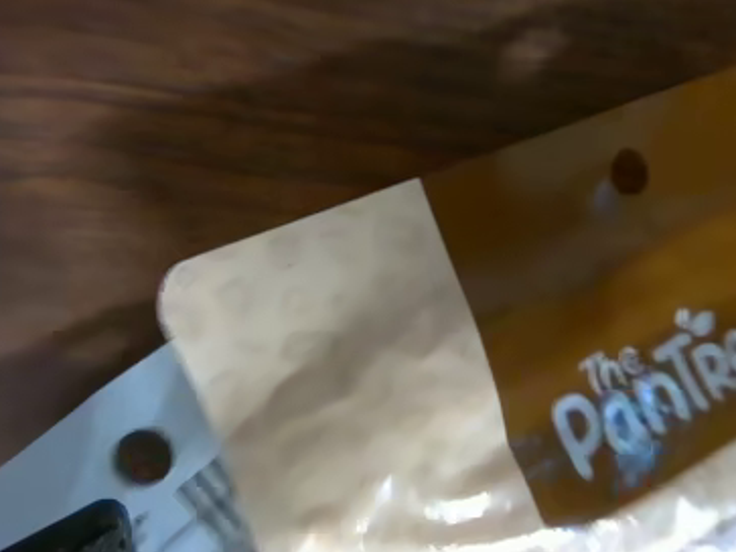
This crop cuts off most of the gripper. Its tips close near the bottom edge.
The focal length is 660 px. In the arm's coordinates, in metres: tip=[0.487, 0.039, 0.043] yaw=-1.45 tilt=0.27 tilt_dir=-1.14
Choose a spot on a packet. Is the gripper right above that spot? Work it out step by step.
Packet: at (530, 360)
Spot straight below the gripper: (426, 480)
Gap right in the image ≈ 0.020 m
Gap up in the image ≈ 0.017 m
Image right, in the arm's axes = (cos(yaw), sin(yaw)) = (cos(-1.45), sin(-1.45)) = (0.121, -0.993)
Image up, in the arm's axes = (-sin(yaw), cos(yaw)) = (0.993, 0.121)
Move = gap right * image right + gap up * image up = 0.020 * (0.121, -0.993) + 0.017 * (0.993, 0.121) = (0.019, -0.018) m
New position = tip + move = (0.487, 0.039) + (0.019, -0.018) = (0.506, 0.021) m
Length of the move = sqrt(0.019^2 + (-0.018)^2) = 0.026 m
Lined up (within 0.02 m)? 0.026 >= 0.02, so no
